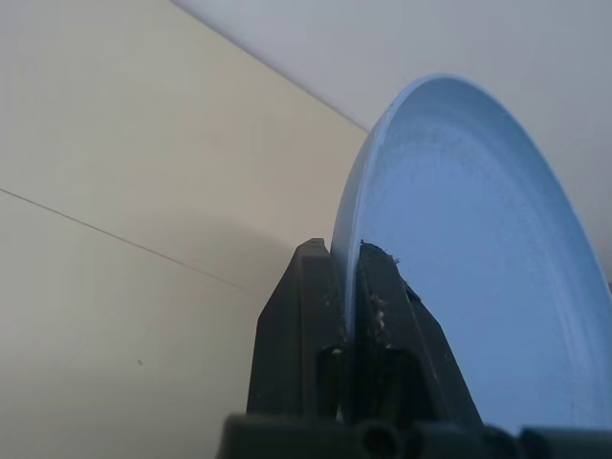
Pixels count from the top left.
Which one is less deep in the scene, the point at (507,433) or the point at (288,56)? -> The point at (507,433)
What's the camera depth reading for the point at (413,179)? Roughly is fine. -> 6 inches
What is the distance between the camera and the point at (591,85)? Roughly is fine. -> 19 inches
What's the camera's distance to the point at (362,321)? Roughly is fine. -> 3 inches
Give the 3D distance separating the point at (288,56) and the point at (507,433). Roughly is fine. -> 20 inches
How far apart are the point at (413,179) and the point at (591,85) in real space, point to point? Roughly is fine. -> 20 inches
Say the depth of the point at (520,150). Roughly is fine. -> 8 inches
